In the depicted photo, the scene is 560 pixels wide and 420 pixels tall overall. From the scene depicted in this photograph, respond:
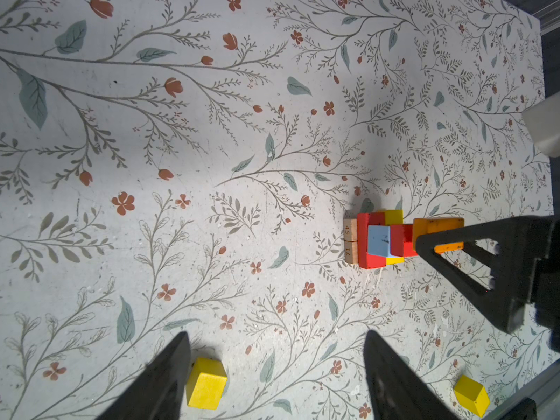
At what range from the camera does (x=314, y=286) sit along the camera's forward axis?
0.885ft

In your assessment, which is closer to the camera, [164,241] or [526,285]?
[526,285]

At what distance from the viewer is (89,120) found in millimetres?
185

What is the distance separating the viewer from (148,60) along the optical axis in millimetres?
204

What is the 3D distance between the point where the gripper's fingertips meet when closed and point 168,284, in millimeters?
148

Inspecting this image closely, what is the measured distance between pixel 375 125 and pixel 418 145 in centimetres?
8.6

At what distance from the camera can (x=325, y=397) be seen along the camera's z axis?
0.272 m

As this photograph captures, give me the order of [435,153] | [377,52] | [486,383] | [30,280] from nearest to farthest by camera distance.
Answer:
[30,280], [377,52], [435,153], [486,383]

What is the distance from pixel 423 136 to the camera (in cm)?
35.8

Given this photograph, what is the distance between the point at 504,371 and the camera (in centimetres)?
43.5

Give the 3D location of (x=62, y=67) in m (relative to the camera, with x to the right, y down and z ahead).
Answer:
(-0.168, -0.102, 0.179)

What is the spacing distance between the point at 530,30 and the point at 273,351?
2.577ft

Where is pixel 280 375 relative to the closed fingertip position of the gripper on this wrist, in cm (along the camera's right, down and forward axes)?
(0.2, 11.1, 15.5)

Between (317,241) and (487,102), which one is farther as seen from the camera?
(487,102)

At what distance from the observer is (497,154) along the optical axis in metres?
0.448

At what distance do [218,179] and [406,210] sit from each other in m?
0.264

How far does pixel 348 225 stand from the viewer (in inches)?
11.11

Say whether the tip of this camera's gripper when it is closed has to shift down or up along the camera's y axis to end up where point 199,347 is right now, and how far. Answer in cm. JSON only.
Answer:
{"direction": "down", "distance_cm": 6.6}

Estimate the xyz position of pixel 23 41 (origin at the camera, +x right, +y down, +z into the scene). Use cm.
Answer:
(-18.8, -11.5, 17.0)

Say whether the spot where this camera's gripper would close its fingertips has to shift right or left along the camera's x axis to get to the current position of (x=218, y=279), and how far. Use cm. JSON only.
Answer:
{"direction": "left", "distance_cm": 5.7}

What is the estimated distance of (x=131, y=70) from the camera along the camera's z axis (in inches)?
7.82

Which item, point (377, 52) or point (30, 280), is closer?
point (30, 280)

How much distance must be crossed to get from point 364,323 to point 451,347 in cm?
18.9

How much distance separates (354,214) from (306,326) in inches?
5.40

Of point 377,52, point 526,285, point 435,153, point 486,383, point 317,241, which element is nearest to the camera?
point 526,285

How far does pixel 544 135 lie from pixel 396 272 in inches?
8.51

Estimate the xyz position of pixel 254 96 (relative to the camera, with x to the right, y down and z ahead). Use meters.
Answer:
(-0.027, -0.110, 0.245)
